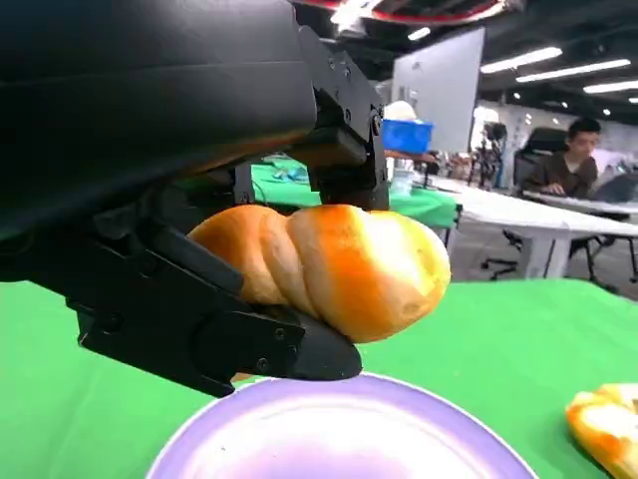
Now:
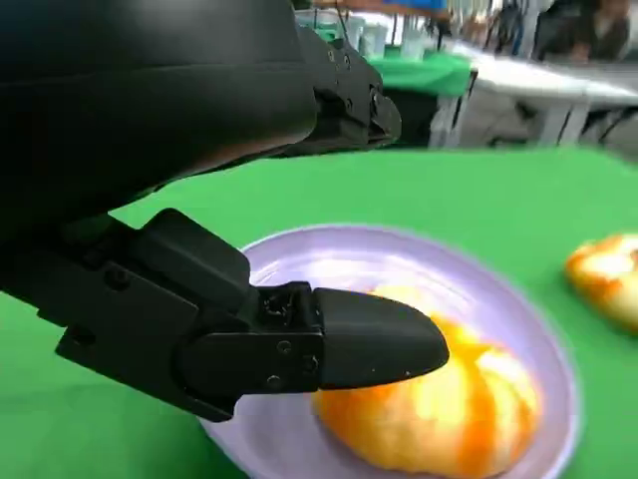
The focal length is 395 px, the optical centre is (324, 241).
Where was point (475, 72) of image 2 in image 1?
[460, 206]
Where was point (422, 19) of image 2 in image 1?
[409, 160]
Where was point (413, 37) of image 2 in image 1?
[401, 175]
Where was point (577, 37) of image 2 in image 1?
[552, 172]
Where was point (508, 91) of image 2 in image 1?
[494, 219]
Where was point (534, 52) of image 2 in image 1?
[515, 184]
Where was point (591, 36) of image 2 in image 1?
[564, 171]
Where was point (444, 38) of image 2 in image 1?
[430, 175]
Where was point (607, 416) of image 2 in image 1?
out of view
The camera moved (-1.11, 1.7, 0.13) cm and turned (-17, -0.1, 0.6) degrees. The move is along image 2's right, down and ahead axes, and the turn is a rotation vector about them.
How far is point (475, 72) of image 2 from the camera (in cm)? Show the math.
Same point in image 1: (460, 206)
Lens distortion: small
With the camera's turn undone = (460, 206) rotated by (17, 0.1, -0.6) degrees = (470, 79)
Parallax in y = 79 - 72 = 7 px, too small to triangulate
Depth by eye ≈ 84.8 cm
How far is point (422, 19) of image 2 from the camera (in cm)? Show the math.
Same point in image 1: (409, 160)
Lens distortion: small
With the camera's turn undone = (409, 160) rotated by (17, 0.1, -0.6) degrees = (418, 25)
Parallax in y = 25 - 19 = 6 px, too small to triangulate
Depth by eye ≈ 88.9 cm
